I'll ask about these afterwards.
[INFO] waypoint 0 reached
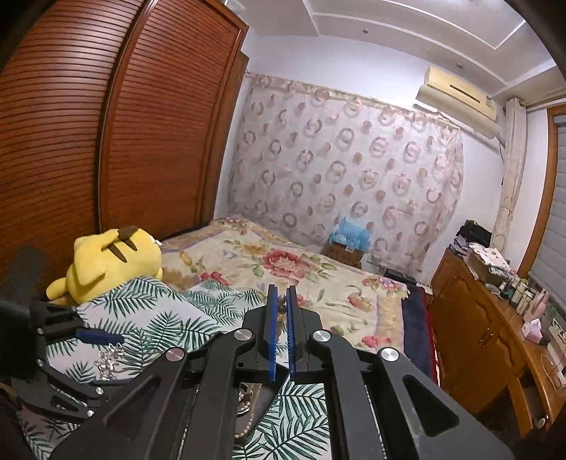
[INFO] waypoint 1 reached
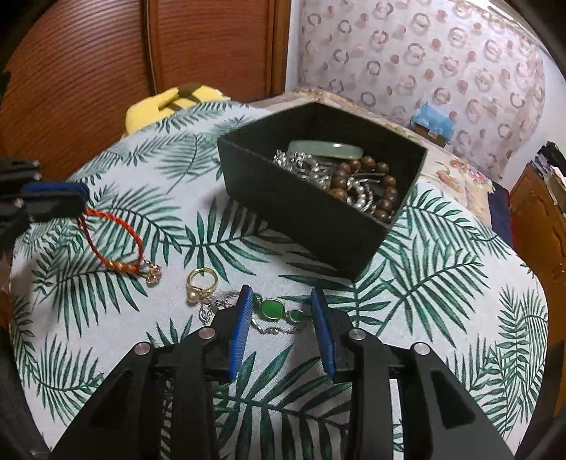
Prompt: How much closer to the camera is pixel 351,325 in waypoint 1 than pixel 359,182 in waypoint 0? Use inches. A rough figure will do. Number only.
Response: 70

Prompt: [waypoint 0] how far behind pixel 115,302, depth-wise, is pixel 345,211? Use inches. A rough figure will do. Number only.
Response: 65

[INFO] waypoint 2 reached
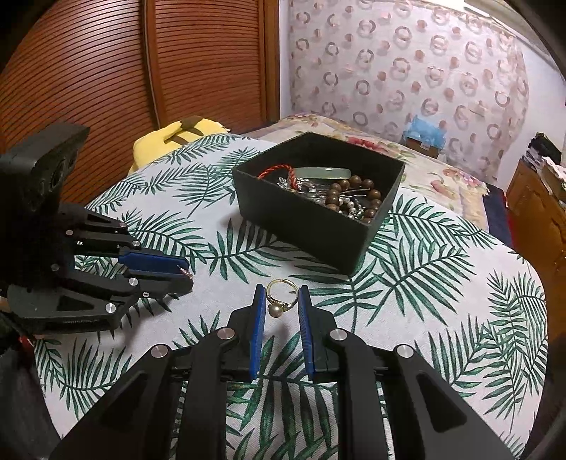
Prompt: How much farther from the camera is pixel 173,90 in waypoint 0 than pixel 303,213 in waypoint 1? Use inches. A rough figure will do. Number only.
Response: 25

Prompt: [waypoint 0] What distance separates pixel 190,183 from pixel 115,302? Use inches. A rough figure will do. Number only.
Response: 39

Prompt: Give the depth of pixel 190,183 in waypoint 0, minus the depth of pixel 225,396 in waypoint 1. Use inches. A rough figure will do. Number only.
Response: 43

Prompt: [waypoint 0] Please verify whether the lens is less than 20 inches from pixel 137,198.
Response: No.

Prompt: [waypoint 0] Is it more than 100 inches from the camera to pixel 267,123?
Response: No.

